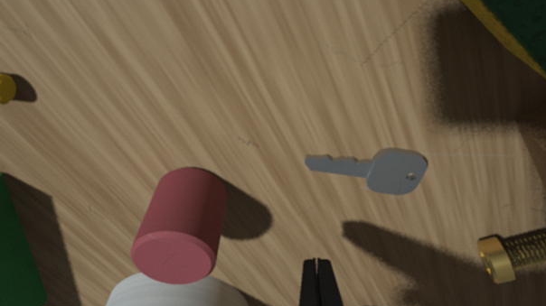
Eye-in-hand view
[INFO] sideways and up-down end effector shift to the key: Right by 1 in, up by 1 in
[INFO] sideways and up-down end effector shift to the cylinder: Left by 2 in, up by 1 in
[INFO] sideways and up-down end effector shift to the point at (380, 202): Right by 1 in, up by 0 in
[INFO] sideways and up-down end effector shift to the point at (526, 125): Right by 3 in, up by 2 in
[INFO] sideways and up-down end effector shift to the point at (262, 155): Left by 1 in, up by 1 in
